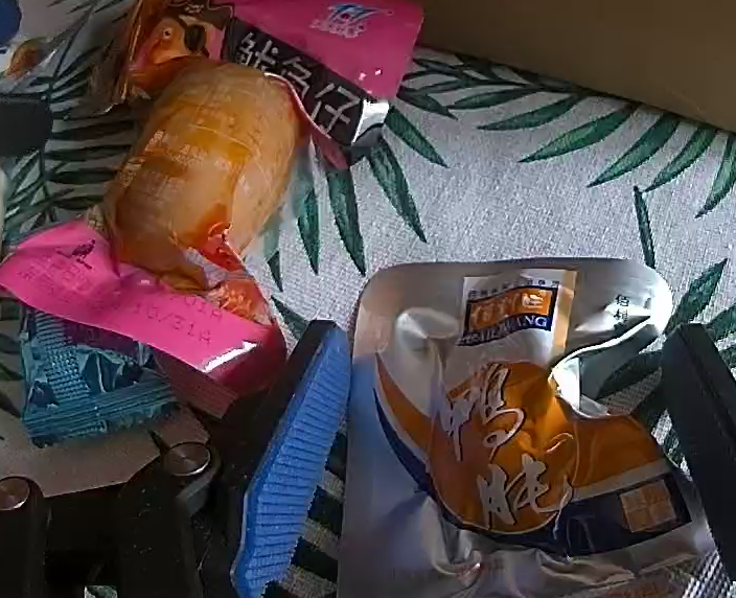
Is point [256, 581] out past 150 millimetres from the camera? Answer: no
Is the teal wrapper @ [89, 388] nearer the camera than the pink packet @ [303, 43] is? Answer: yes
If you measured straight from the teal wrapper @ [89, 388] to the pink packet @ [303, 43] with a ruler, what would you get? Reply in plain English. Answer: The segment joining the teal wrapper @ [89, 388] and the pink packet @ [303, 43] has a length of 9.3 centimetres.
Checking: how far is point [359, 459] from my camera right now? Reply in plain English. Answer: Point [359, 459] is at a depth of 11.2 centimetres.
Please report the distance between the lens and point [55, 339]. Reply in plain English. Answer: The depth of point [55, 339] is 12.4 centimetres.
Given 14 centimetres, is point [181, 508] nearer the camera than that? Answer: yes
